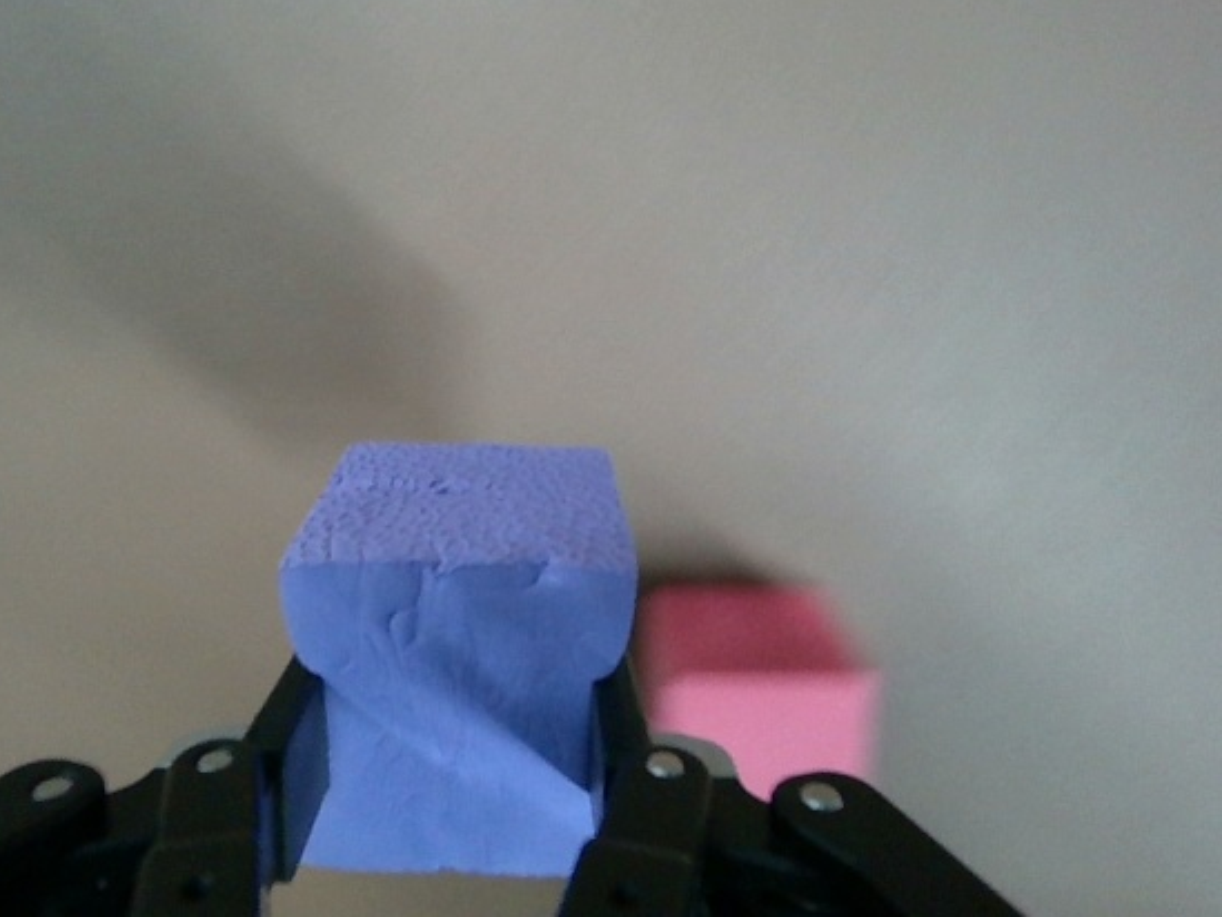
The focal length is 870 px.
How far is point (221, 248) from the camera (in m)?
0.29
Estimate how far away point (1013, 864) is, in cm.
33.4
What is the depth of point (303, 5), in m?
0.27
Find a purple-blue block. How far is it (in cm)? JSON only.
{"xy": [461, 577], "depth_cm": 13.1}
